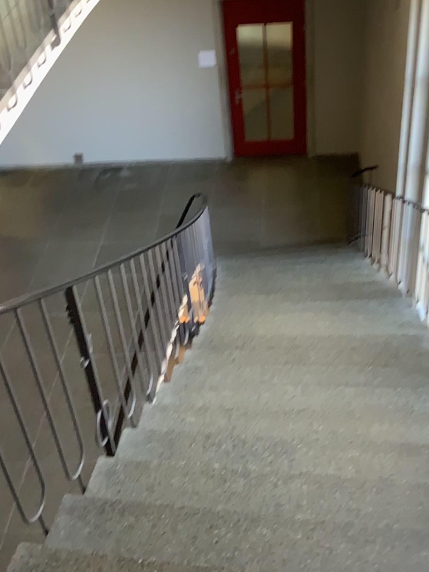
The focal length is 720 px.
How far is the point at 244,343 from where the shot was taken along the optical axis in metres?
4.44

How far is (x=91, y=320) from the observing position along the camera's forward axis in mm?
2766

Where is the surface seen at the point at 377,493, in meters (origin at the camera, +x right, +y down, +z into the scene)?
(0.59, 0.75, 2.63)

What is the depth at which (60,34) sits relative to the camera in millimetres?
4350

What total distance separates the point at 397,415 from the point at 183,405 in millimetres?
1036

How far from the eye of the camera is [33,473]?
7.72 feet

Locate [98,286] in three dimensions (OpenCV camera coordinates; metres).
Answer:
(-0.45, 0.00, 2.86)

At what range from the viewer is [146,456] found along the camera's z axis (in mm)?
3026

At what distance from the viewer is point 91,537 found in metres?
2.38

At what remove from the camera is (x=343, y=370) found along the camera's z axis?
156 inches

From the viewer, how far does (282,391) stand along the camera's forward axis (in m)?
3.72

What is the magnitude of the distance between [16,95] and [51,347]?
6.41 ft

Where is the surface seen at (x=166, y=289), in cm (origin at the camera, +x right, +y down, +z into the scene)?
(-27, 2, 404)

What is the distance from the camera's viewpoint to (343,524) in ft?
7.98

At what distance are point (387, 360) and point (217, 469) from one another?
1.60 metres
